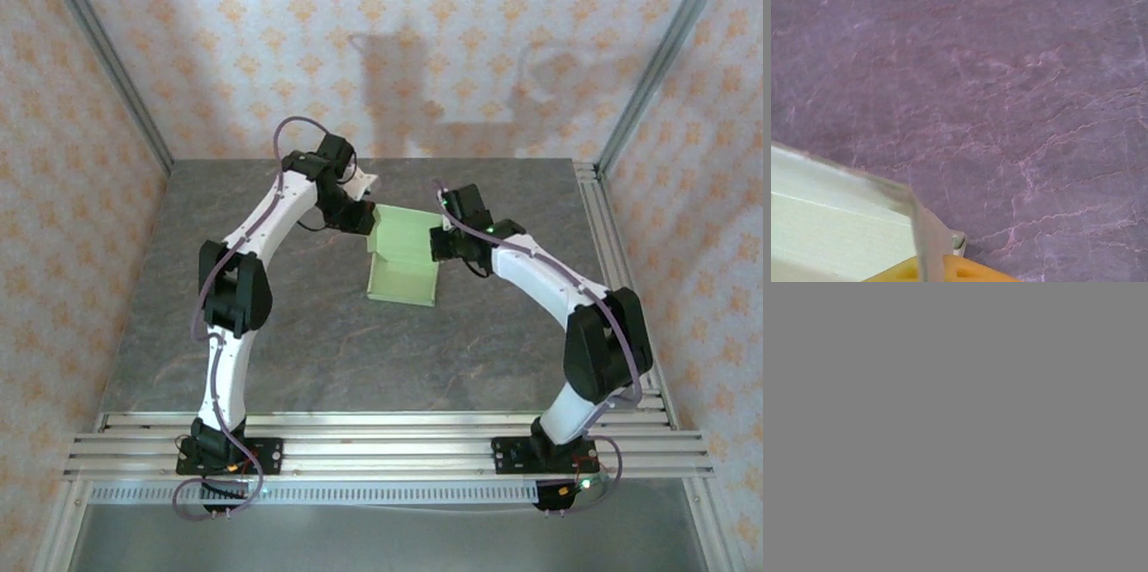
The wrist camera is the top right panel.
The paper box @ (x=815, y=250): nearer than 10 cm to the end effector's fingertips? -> no
